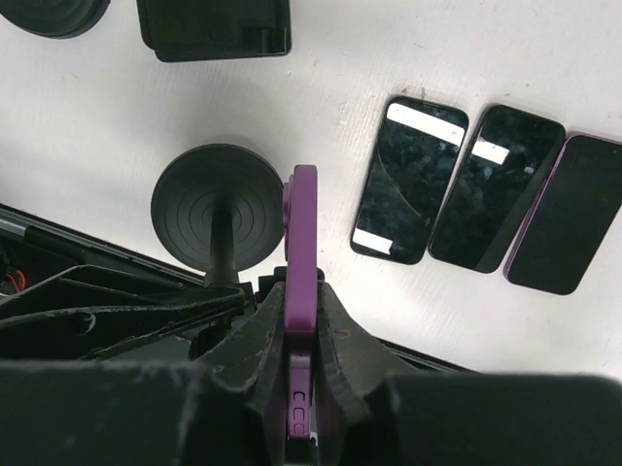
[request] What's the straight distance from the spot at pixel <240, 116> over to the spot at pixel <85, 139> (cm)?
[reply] 15
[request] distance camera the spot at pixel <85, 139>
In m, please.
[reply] 0.39
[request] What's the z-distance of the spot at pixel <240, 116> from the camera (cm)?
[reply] 37
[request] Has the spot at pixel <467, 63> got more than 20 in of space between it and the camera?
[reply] no
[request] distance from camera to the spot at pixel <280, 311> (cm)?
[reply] 11
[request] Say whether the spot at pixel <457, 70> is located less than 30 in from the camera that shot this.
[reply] yes
